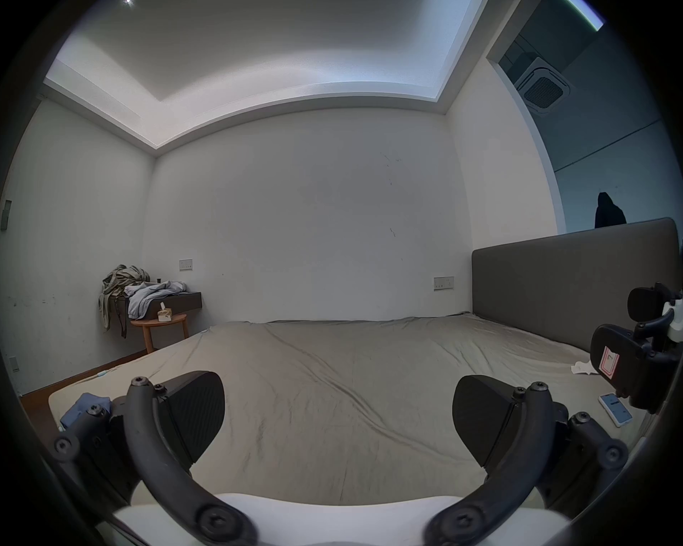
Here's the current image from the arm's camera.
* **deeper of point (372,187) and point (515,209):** point (372,187)
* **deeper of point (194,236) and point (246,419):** point (194,236)
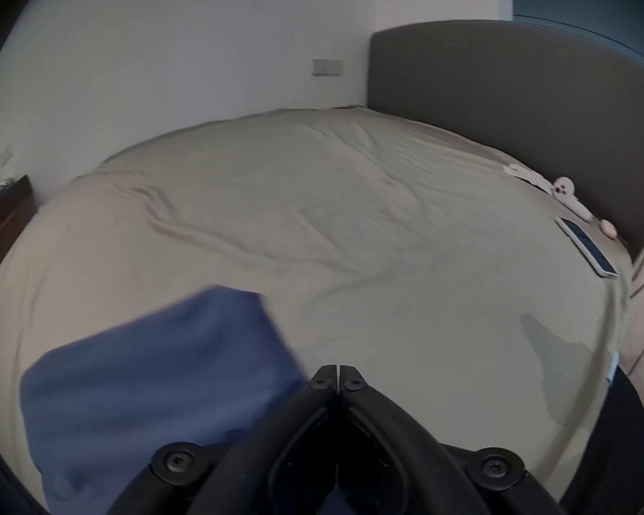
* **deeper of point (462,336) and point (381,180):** point (381,180)
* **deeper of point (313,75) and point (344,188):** point (313,75)
